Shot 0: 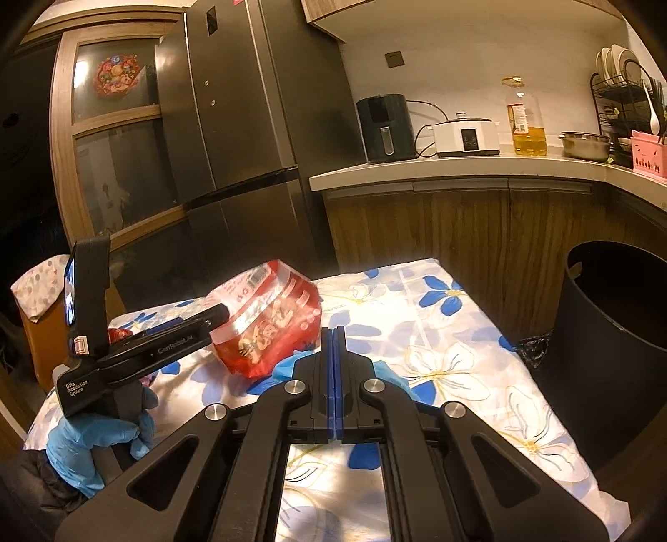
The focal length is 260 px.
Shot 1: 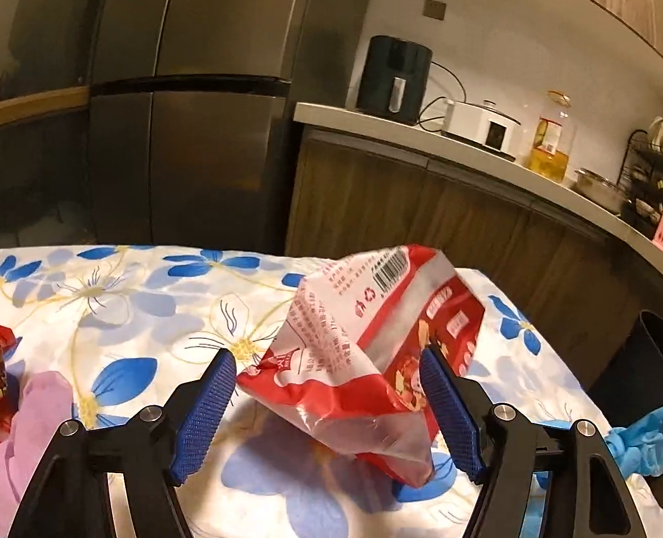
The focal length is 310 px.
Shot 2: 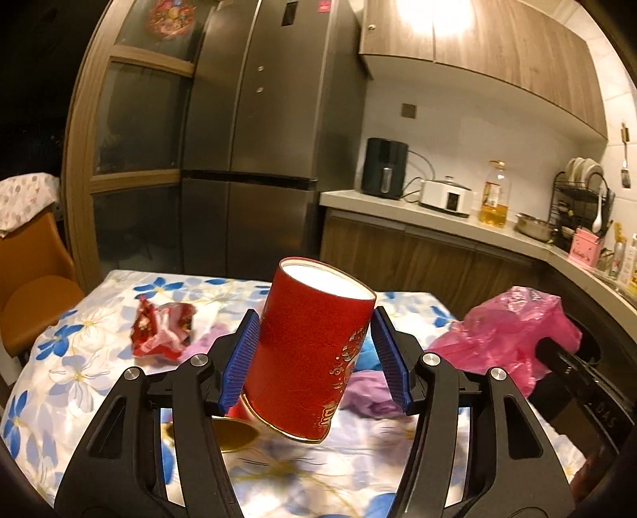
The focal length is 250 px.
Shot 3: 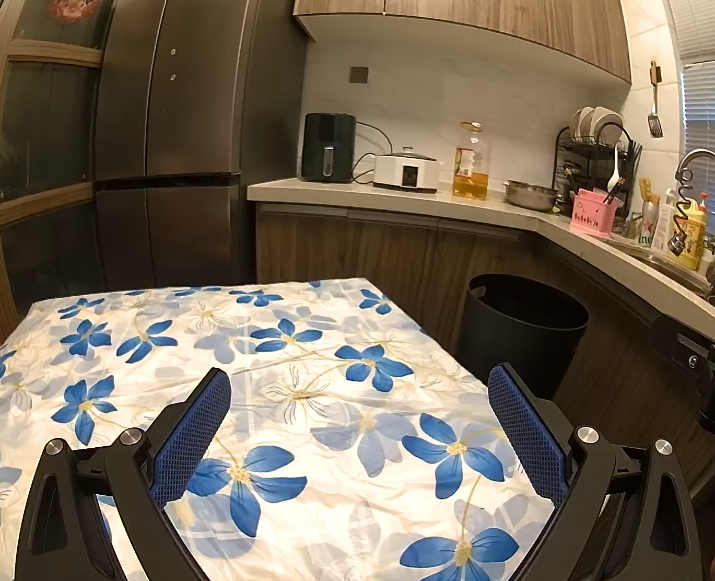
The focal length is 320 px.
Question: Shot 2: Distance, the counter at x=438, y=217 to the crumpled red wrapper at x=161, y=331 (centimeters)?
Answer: 86.9 centimeters

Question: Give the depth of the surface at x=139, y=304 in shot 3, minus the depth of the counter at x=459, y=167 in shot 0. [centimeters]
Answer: -13.3 centimeters

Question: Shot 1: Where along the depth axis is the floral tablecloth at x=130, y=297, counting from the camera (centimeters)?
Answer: 21.2 centimeters

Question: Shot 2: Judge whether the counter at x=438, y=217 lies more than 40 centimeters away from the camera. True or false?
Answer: True

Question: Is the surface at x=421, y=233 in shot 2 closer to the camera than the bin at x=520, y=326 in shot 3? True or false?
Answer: False

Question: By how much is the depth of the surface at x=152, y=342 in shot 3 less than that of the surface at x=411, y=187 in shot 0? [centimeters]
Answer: 34.3 centimeters

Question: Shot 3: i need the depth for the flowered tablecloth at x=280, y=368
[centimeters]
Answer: 37.4 centimeters

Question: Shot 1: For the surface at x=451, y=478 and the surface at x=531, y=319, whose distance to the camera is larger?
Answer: The surface at x=531, y=319

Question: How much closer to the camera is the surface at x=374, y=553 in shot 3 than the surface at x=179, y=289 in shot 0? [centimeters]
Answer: 103.0 centimeters

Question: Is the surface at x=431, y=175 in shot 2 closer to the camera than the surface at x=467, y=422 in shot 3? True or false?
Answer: False

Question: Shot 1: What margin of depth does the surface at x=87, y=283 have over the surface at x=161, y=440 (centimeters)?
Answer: 15.1 centimeters

